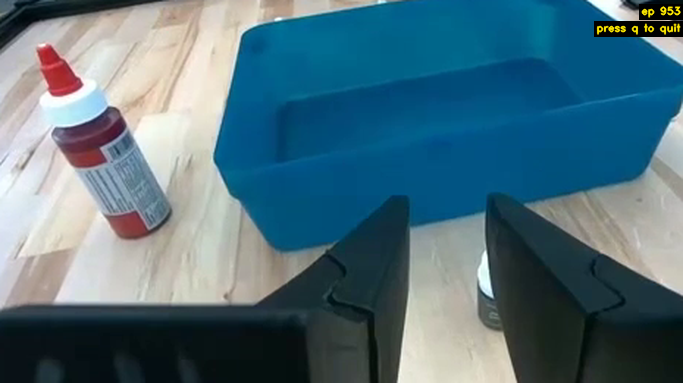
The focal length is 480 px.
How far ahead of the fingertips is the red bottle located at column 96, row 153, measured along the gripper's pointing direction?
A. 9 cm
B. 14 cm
B
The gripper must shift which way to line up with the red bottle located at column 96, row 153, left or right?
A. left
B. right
A
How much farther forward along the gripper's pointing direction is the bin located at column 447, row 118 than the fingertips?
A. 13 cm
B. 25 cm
B
